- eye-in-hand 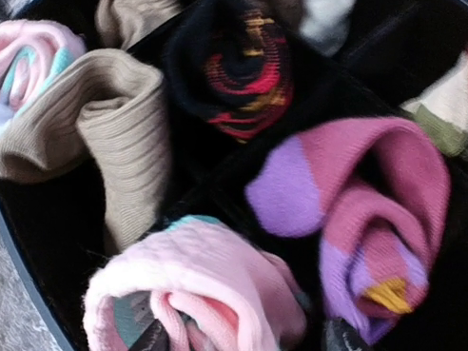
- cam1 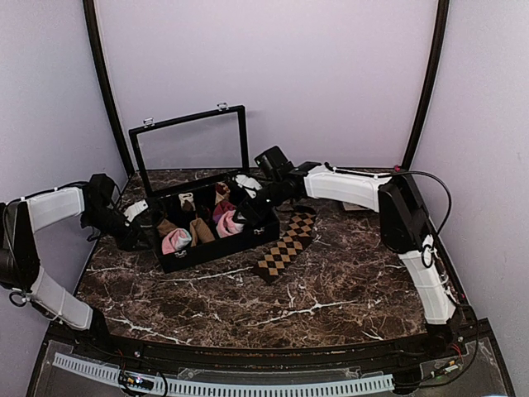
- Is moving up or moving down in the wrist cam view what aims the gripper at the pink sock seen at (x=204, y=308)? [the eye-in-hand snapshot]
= up
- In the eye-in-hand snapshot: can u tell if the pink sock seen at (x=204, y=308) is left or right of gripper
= left
